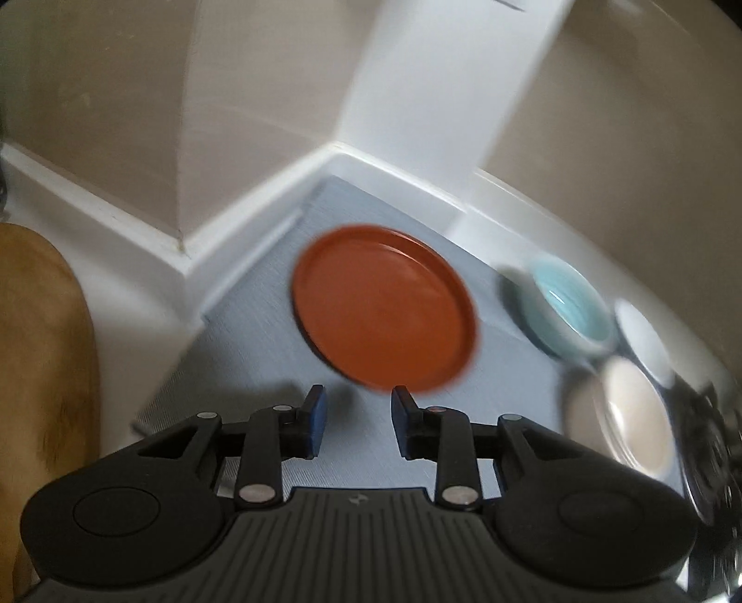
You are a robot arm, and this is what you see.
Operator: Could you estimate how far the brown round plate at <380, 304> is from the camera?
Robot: I'd estimate 26.6 centimetres.
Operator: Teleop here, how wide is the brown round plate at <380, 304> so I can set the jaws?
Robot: 14.5 centimetres or so.
